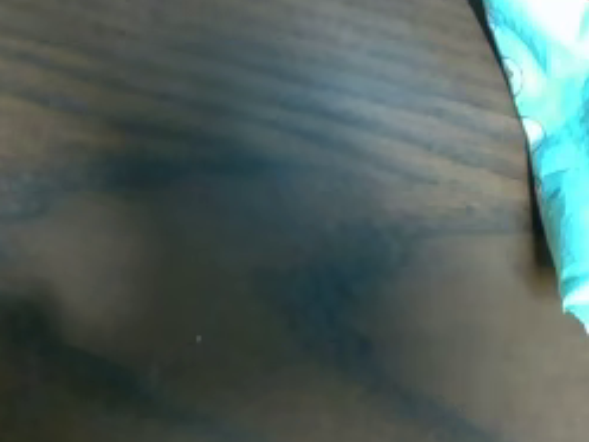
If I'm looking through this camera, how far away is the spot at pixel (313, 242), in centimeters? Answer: about 19.5 centimeters
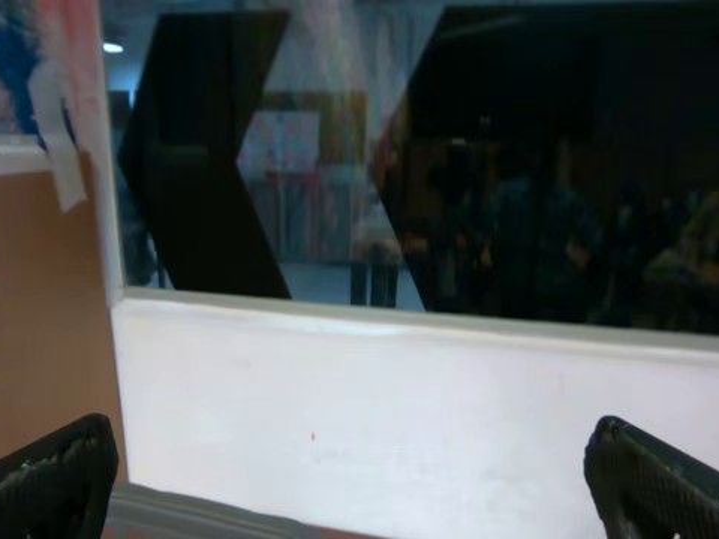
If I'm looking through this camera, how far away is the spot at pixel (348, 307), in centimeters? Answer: about 74.4 centimeters
